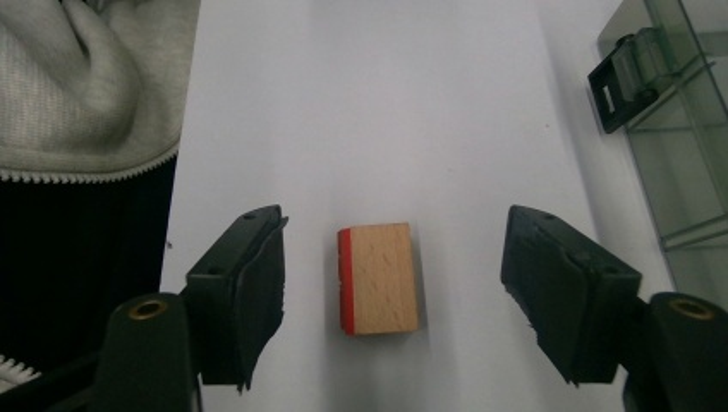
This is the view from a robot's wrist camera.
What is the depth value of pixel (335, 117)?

161 mm

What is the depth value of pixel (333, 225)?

145 mm

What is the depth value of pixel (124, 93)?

209 mm

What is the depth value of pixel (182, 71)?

259 mm

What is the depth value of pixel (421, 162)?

152 mm

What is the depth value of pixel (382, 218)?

145 mm

